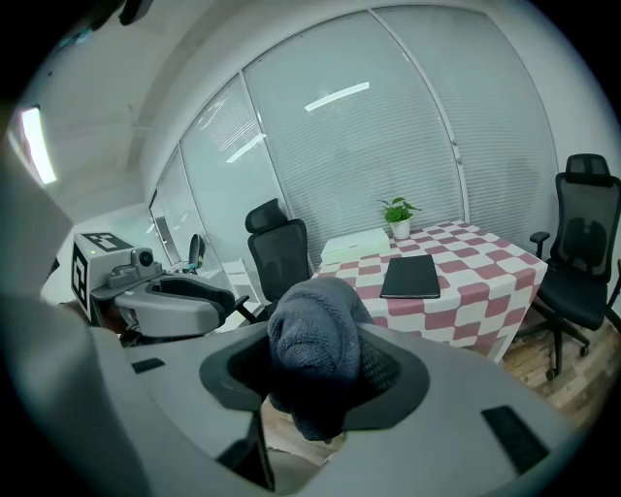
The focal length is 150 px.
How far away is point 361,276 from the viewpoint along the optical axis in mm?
502

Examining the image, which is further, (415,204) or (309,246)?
(309,246)

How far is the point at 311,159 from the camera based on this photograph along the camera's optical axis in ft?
2.728

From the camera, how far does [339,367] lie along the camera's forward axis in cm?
7.3

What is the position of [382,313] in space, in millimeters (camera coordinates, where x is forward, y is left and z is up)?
(323, -175, -159)

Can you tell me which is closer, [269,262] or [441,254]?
[441,254]

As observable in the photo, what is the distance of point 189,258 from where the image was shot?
1.411 metres

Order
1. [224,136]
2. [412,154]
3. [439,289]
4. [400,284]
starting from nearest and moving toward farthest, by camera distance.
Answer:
[439,289], [400,284], [412,154], [224,136]

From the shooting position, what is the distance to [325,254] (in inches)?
27.47

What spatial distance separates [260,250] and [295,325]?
1041 millimetres

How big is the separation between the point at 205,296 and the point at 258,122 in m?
1.202

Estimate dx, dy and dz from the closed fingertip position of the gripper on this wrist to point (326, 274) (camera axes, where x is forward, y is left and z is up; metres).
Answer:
(0.511, -0.071, -0.057)

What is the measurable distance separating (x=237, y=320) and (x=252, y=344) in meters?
1.163

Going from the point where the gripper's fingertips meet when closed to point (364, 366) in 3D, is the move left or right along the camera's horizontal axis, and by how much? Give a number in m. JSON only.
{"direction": "right", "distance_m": 0.040}

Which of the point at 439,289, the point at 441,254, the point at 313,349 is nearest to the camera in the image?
the point at 313,349

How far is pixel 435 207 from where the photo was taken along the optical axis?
67.9cm

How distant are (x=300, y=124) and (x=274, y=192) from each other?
487 mm

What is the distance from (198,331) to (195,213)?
1.820 metres

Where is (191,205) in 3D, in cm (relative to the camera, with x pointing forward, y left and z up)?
(135.4, 136.1, 49.1)

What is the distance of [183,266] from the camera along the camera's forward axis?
134.6 centimetres

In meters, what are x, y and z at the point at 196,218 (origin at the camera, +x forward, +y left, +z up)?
(1.393, 1.303, 0.336)

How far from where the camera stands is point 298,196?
95.0cm

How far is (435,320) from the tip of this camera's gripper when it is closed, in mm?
377

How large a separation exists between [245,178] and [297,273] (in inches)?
32.71

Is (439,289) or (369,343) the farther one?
(439,289)

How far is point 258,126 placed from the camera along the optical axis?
2.712ft

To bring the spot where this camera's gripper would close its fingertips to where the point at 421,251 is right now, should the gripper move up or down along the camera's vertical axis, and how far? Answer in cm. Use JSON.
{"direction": "up", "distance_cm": 4.0}
